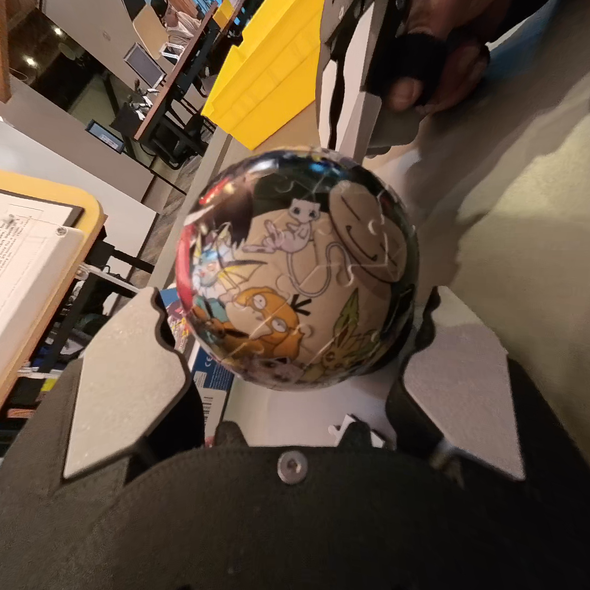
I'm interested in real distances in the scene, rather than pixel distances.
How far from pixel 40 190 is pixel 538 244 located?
53.0 centimetres

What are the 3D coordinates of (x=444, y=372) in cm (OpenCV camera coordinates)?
(4.4, 2.3, 7.2)

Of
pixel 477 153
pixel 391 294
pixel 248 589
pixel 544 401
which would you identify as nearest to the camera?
pixel 248 589

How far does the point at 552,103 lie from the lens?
15.3 centimetres

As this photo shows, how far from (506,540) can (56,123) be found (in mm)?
7359

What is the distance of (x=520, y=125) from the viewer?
16.2cm

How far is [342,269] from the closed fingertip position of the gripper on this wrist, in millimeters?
60

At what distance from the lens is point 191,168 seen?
14.379ft

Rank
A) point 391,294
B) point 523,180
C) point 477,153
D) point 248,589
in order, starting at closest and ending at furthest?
1. point 248,589
2. point 391,294
3. point 523,180
4. point 477,153

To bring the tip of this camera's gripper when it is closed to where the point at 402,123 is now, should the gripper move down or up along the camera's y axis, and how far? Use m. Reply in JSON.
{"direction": "up", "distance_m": 0.106}

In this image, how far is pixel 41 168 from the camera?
3449mm

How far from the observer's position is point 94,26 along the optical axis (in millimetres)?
4821

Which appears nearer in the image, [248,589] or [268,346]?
[248,589]

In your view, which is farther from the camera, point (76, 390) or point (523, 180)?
point (523, 180)

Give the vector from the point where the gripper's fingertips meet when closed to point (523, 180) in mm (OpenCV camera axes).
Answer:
(136, -58, 5)

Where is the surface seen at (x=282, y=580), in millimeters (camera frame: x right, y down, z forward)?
(-2, 42, 37)

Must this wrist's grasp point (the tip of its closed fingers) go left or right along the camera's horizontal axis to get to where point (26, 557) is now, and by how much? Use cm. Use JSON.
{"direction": "left", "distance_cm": 4.5}

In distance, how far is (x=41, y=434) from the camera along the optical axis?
58 millimetres

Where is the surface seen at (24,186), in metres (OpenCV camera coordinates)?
(-0.367, -0.147, 0.336)

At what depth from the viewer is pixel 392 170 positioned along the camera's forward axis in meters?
0.221

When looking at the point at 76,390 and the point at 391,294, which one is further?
the point at 391,294

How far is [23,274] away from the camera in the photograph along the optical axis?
29.4cm

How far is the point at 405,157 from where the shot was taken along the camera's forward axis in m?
0.217

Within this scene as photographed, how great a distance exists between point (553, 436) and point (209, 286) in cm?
10.3

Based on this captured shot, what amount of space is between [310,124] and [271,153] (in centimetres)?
32.7

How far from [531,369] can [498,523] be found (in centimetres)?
10.2

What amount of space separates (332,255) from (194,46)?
2.955 m
